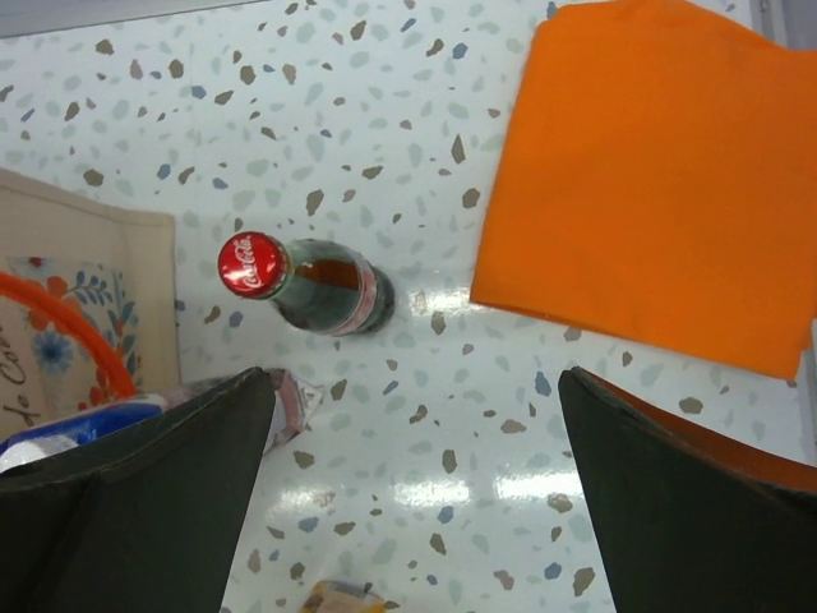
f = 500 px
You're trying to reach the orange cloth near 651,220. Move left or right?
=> right
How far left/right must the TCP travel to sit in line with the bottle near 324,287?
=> left 0.047 m
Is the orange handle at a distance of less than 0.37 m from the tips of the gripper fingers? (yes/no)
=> yes
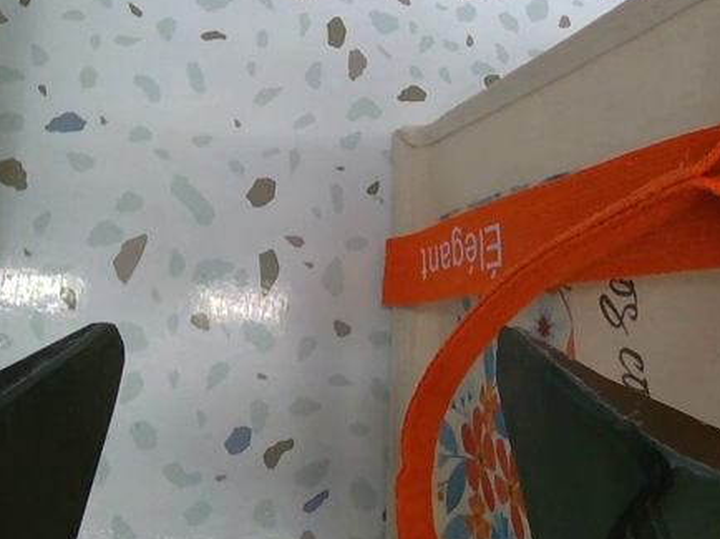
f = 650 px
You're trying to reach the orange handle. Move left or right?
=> right
